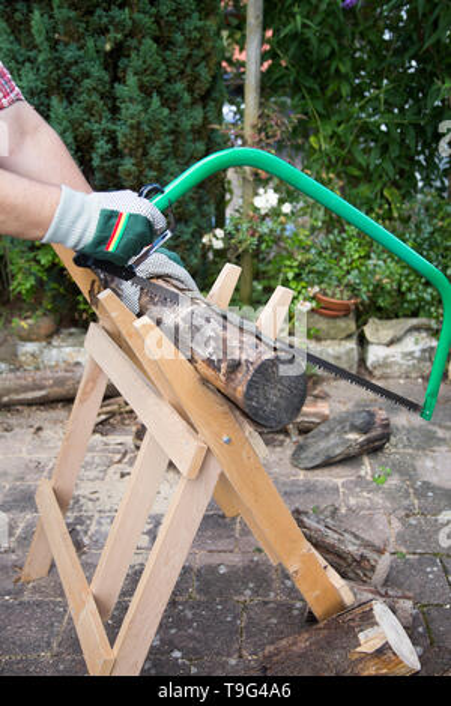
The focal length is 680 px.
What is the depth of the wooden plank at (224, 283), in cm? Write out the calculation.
Edges: (233, 264), (215, 305)
Real size ≈ 14.7 cm
Apparent size = √((233 − 215)² + (305 − 264)²) = 45 px
Distance from the camera = focal length × real size ÷ apparent size = 680 × 14.7 ÷ 45 = 222.1 cm
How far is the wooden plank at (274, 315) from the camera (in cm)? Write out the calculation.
Edges: (280, 285), (272, 338)
Real size ≈ 15.8 cm
Apparent size = √((280 − 272)² + (338 − 285)²) = 54 px
Distance from the camera = focal length × real size ÷ apparent size = 680 × 15.8 ÷ 54 = 199.0 cm
